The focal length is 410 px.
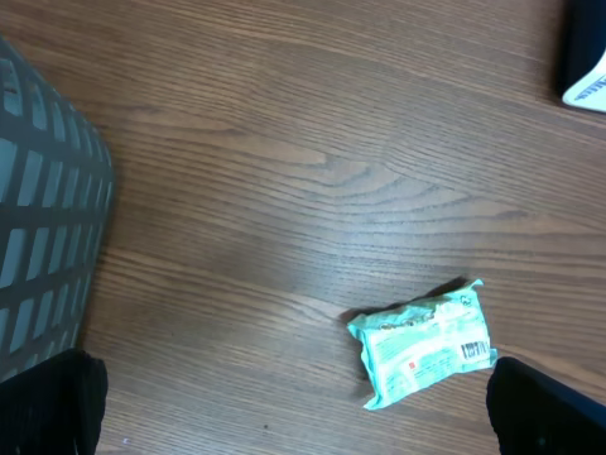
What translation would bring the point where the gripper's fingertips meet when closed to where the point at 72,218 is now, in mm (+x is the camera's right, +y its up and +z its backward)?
(-132, 40, -141)

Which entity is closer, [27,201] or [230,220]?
[27,201]

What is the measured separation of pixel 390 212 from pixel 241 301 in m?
0.149

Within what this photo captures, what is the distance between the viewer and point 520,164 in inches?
14.50

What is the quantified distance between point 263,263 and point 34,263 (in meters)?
0.181

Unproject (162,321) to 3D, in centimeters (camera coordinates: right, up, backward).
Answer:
(-11.9, -7.9, -34.3)

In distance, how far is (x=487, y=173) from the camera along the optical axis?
36.6 centimetres

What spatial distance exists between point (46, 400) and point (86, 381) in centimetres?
1.6

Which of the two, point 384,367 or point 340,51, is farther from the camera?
point 340,51

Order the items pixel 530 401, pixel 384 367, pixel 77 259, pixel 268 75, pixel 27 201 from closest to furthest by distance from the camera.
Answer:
pixel 530 401 < pixel 27 201 < pixel 77 259 < pixel 384 367 < pixel 268 75

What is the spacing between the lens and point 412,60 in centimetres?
36.1

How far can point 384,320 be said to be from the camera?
1.101 feet

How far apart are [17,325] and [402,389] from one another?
0.273m

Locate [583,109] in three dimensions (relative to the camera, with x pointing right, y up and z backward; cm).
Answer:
(25.4, 10.7, -37.3)

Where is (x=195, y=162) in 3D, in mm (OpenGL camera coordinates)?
(-91, 55, -346)

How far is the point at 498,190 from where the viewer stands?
0.367m

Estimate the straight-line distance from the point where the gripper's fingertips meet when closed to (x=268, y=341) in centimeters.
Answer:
26.4

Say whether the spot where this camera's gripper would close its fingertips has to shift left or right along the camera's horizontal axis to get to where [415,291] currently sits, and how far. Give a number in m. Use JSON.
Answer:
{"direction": "right", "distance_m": 0.102}

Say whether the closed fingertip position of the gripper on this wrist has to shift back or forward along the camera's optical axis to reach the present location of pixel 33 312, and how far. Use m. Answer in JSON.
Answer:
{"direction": "forward", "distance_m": 0.115}

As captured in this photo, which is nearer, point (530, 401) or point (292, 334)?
point (530, 401)

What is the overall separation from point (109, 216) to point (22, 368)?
153 mm

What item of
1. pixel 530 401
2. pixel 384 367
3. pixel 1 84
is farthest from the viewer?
pixel 384 367

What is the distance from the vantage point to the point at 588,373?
14.68 inches

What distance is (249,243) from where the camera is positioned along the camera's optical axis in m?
0.349

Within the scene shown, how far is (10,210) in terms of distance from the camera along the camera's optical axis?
168 mm

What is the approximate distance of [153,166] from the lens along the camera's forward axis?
34.3 cm

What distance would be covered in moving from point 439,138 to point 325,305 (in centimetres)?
17.7
